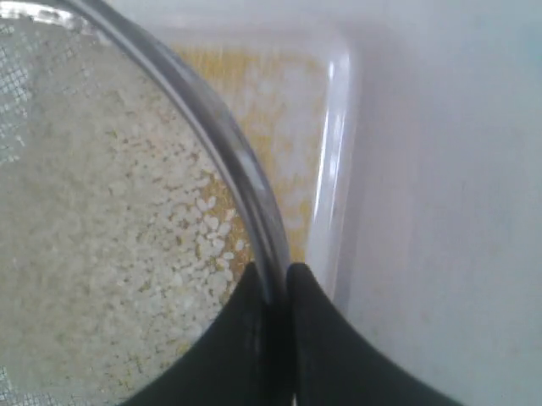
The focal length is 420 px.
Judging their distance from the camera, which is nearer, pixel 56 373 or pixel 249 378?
pixel 249 378

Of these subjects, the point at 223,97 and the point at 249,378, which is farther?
the point at 223,97

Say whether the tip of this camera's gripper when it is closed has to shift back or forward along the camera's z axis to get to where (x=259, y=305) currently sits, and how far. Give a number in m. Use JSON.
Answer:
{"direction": "back", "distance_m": 0.028}

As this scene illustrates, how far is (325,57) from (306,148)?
1.71 inches

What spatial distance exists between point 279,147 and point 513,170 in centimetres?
10.4

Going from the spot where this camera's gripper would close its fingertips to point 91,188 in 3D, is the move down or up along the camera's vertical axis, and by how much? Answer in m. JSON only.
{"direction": "up", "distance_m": 0.032}

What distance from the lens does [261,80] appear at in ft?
0.684

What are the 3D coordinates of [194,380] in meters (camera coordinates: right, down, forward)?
(-0.012, 0.031, 0.066)

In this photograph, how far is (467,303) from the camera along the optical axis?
0.191 m

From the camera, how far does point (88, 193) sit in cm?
14.1

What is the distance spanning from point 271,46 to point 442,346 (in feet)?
0.539

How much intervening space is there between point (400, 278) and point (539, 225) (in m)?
0.063

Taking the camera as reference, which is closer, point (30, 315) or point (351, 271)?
point (30, 315)

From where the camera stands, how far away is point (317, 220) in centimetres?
20.3

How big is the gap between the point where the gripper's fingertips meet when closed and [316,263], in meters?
0.088

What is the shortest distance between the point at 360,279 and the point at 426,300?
0.031 metres

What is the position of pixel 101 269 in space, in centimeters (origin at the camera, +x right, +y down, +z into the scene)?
(-5.8, 2.9, 14.3)

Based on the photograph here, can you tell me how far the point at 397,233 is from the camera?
0.649 ft

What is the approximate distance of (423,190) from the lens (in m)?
0.193

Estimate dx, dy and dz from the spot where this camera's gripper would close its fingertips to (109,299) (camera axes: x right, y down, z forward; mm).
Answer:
(-56, 6, 24)

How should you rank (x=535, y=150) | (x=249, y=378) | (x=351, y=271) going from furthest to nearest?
(x=351, y=271) → (x=535, y=150) → (x=249, y=378)

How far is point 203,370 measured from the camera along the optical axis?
0.069 metres

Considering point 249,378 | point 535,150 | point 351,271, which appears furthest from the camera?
point 351,271

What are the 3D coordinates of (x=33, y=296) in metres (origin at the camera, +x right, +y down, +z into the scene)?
(-0.083, 0.039, 0.148)

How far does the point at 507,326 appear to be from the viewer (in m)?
0.187

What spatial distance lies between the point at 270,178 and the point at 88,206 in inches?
3.60

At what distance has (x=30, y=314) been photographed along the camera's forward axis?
0.148 meters
